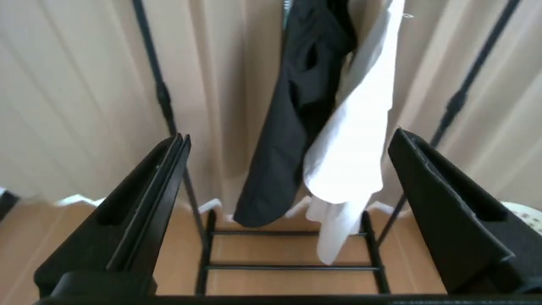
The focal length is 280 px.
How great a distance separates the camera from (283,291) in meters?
1.093

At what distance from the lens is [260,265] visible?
1.154m

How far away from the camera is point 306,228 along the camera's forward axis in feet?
4.252

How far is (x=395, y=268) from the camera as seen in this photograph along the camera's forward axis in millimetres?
1148

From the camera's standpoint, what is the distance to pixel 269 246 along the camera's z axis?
1237 millimetres

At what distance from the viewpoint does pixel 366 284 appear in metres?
1.104

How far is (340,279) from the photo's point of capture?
1.125 metres

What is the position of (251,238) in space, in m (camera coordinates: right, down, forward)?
(-0.075, 0.397, 1.270)

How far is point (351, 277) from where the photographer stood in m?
1.129

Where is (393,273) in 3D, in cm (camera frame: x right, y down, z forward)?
(52.3, 50.4, 113.4)

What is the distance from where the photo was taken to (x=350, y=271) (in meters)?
1.146
